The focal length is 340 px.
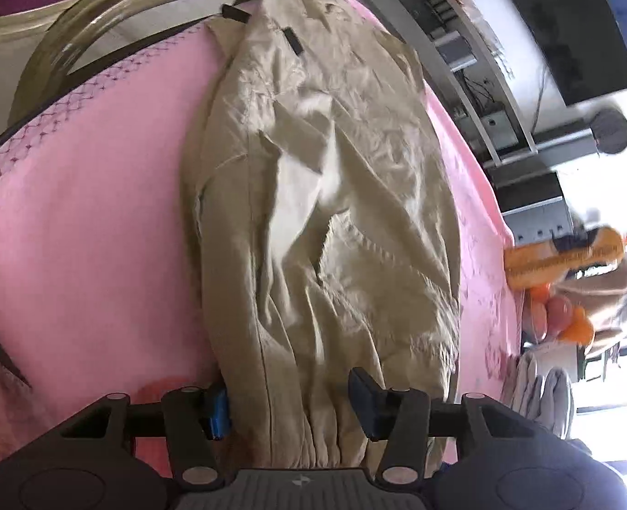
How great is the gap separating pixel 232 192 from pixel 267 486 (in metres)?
0.11

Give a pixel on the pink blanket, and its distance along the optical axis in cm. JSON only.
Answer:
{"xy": [84, 246], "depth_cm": 11.9}

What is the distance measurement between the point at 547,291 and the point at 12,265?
81.6cm

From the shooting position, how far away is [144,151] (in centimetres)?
15.0

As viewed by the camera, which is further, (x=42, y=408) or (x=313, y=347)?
(x=313, y=347)

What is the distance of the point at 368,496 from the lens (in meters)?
0.05

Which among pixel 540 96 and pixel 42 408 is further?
pixel 540 96

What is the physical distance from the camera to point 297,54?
229 millimetres

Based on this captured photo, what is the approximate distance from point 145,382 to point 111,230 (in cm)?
6.6

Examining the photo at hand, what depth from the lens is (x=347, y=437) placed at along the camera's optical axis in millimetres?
137

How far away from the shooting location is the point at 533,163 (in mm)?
2051

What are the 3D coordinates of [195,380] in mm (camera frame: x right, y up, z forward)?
(-52, -54, 138)

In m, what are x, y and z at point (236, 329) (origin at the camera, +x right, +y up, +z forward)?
(-0.029, -0.028, 0.127)

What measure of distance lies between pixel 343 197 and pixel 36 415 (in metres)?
0.19

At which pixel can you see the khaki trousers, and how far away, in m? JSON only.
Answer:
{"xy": [327, 228], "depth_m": 0.182}

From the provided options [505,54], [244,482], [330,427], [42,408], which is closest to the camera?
[244,482]

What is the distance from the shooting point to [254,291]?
0.437 feet

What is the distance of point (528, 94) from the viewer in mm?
1887

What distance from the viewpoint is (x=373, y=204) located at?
8.35 inches
